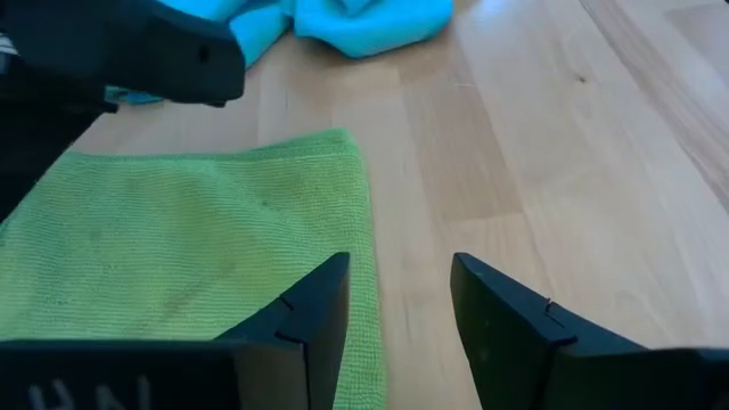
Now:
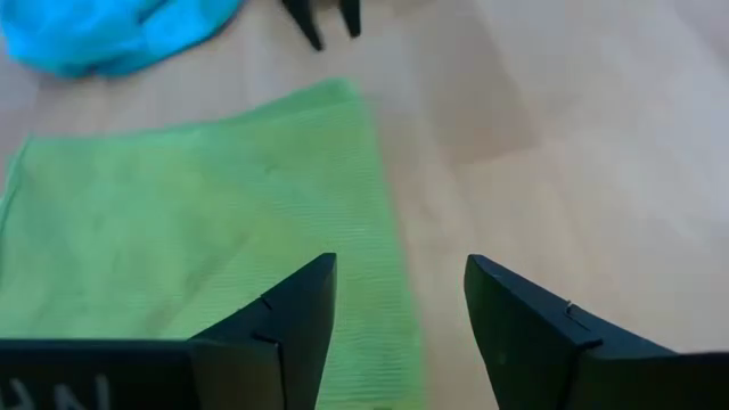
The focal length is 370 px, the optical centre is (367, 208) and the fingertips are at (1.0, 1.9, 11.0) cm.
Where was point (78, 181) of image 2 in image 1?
[82, 195]
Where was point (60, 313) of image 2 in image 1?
[40, 322]
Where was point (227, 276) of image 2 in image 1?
[208, 300]
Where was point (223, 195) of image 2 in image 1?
[217, 223]
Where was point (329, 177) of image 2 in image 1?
[319, 217]
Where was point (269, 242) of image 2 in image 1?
[253, 272]
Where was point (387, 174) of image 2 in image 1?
[374, 222]
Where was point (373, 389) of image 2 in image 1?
out of view
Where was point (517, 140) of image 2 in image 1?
[501, 204]
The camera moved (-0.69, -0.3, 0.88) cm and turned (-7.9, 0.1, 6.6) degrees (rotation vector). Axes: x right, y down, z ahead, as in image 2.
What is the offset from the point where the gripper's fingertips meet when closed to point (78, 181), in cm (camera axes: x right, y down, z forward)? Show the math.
Same point in image 1: (82, 195)
Lens distortion: small
Corrected for the turn = (82, 195) rotated by (7.9, -0.1, -6.6) degrees = (76, 177)
Disparity in y = 177 - 181 = -4 px, too small to triangulate
Depth by eye ≈ 20.7 cm
Right of the camera ≈ -16.4 cm
Down from the camera ≈ -1.5 cm
From the fingertips = (right, down, depth) - fingertips = (-16.4, -1.5, 20.7) - (1.0, 1.9, 11.0) = (-17.4, -3.4, 9.7) cm
Between the fingers? no
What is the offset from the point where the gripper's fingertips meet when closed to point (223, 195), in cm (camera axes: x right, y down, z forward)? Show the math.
Same point in image 1: (217, 223)
Lens distortion: small
Corrected for the turn = (217, 223) rotated by (7.9, -0.1, -6.6) degrees = (216, 189)
Disparity in x = 216 - 223 = -7 px, too small to triangulate
Depth by eye ≈ 18.9 cm
Right of the camera = (x - centre x) · depth / focal length = (223 - 367) · 18.9 / 370 = -7.4 cm
Down from the camera = (y - centre y) · depth / focal length = (195 - 208) · 18.9 / 370 = -0.7 cm
From the fingertips = (right, down, depth) - fingertips = (-7.4, -0.7, 18.9) - (1.0, 1.9, 11.0) = (-8.4, -2.6, 7.9) cm
Between the fingers? no
